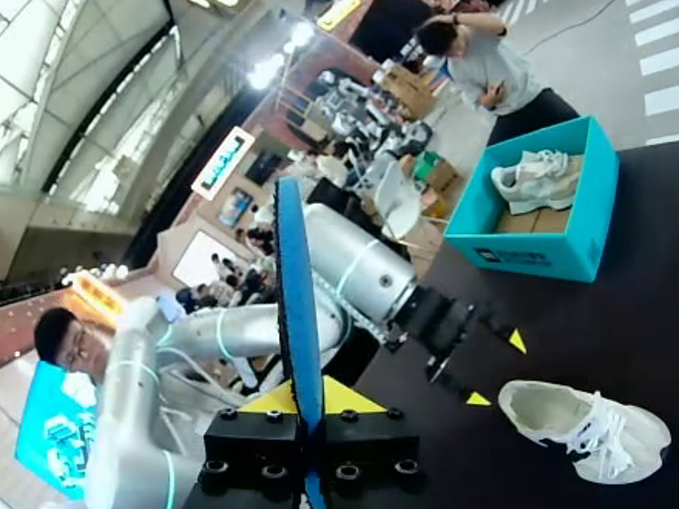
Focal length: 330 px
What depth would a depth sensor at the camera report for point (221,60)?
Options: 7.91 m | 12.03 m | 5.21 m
5.21 m
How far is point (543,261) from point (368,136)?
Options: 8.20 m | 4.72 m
4.72 m
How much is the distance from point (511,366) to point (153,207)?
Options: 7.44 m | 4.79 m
7.44 m
